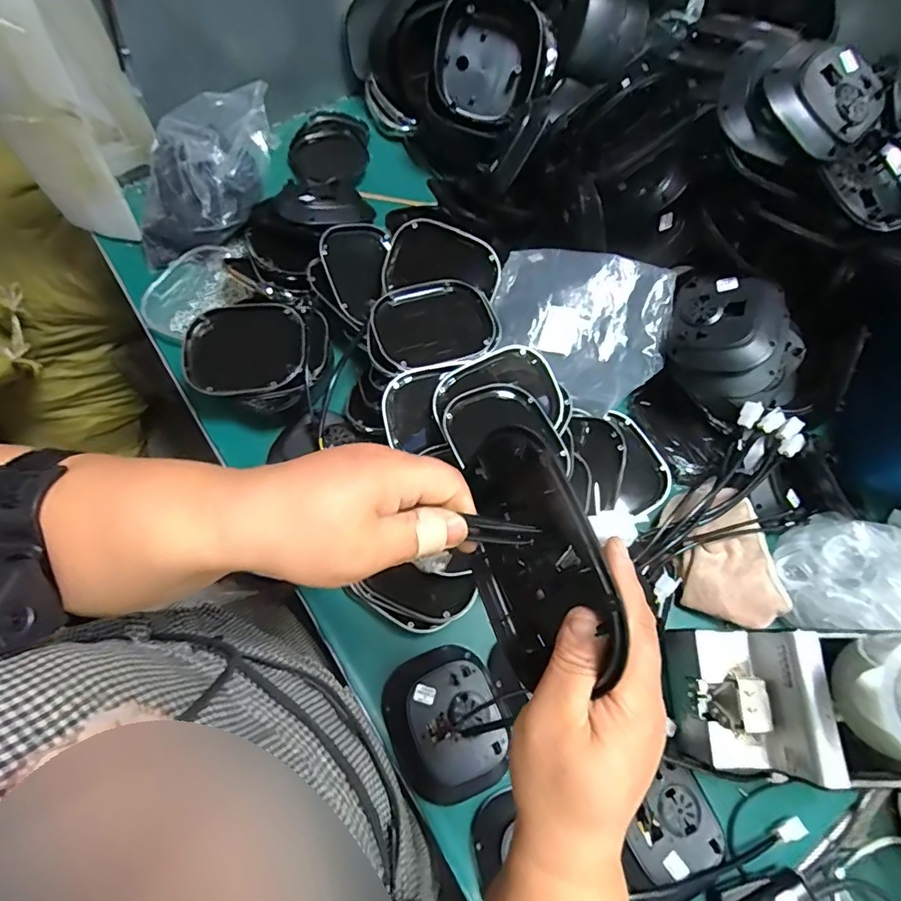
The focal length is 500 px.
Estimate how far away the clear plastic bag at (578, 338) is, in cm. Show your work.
Edge pixels: (492, 306), (671, 306)
Actual size ≈ 22.8 cm
Size in pixels = 671 - 492 = 179 px
Depth = focal length × actual size / size in pixels = 500 × 22.8 / 179 = 63.7 cm
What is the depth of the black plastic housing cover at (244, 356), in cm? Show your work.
Edge pixels: (183, 349), (305, 349)
Actual size ≈ 14.7 cm
Size in pixels = 305 - 183 = 122 px
Depth = focal length × actual size / size in pixels = 500 × 14.7 / 122 = 60.2 cm
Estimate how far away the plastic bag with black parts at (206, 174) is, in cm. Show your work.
Edge pixels: (263, 82), (155, 268)
Actual size ≈ 29.6 cm
Size in pixels = √((263 - 155)² + (268 - 82)²) = 215 px
Depth = focal length × actual size / size in pixels = 500 × 29.6 / 215 = 68.8 cm
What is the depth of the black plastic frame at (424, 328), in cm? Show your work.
Edge pixels: (367, 343), (495, 314)
Actual size ≈ 15.8 cm
Size in pixels = √((495 - 367)² + (343 - 314)²) = 131 px
Depth = focal length × actual size / size in pixels = 500 × 15.8 / 131 = 60.3 cm
